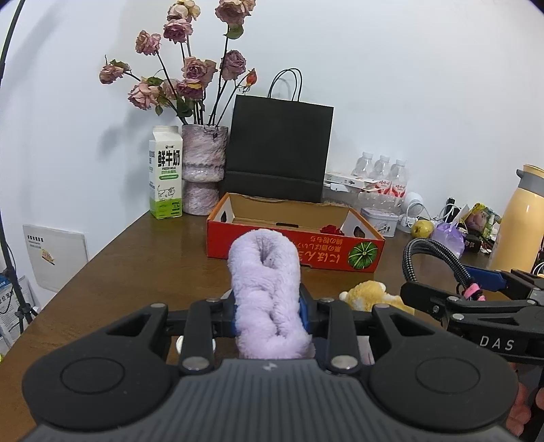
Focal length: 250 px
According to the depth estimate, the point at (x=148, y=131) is 0.691 m from the camera.
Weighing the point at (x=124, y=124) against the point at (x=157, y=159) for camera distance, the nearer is the point at (x=157, y=159).
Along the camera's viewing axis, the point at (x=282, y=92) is 0.679 m out.
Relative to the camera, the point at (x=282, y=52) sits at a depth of 0.635 m.
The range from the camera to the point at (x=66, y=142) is 0.670 m.
